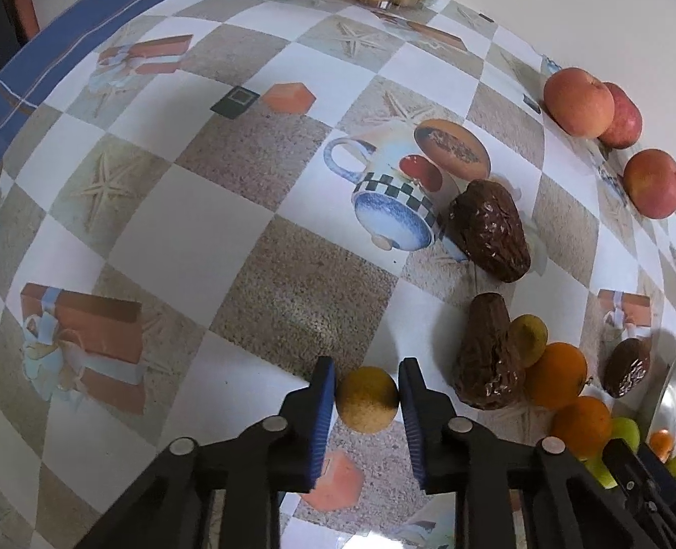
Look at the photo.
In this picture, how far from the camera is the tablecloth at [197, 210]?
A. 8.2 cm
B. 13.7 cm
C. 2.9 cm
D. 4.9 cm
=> B. 13.7 cm
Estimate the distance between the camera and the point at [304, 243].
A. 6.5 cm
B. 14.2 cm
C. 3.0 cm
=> B. 14.2 cm
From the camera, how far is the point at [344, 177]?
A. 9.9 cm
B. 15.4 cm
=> B. 15.4 cm
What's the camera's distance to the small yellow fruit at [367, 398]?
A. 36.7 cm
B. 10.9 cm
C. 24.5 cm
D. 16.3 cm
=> B. 10.9 cm
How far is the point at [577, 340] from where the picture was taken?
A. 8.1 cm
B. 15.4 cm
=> B. 15.4 cm
